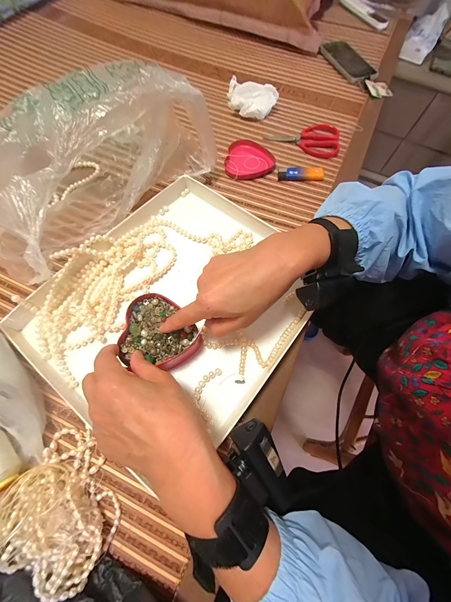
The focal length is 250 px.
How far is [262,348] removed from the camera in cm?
31.7

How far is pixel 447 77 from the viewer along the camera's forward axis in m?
0.770

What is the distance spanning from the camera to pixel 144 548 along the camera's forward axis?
245mm

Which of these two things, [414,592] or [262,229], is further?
[262,229]

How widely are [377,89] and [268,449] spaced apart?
0.765m

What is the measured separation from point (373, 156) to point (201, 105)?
0.980 metres

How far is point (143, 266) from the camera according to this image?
364mm

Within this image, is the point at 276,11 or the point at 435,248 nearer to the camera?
the point at 435,248

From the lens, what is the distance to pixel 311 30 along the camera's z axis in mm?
604

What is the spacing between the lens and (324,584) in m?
0.170

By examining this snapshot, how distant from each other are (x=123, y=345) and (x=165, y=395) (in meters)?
0.111

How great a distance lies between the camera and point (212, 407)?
292mm

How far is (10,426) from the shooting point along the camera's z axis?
242 mm

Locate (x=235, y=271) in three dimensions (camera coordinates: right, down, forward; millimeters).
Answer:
(10, -29, 239)

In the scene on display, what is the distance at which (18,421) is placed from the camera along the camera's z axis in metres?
0.247

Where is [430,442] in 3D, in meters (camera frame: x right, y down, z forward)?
(0.215, 0.149, 0.257)

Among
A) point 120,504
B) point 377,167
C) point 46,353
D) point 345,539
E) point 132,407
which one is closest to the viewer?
point 132,407

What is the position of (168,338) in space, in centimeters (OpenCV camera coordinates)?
(-6.8, 4.5, 29.5)

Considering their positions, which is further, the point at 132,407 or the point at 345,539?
the point at 345,539

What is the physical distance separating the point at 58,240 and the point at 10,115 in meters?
0.155

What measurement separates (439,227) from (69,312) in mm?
431

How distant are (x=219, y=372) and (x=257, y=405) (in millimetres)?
60

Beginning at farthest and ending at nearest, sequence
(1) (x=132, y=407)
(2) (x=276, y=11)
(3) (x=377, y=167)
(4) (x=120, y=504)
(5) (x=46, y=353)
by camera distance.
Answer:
(3) (x=377, y=167) > (2) (x=276, y=11) > (5) (x=46, y=353) > (4) (x=120, y=504) > (1) (x=132, y=407)
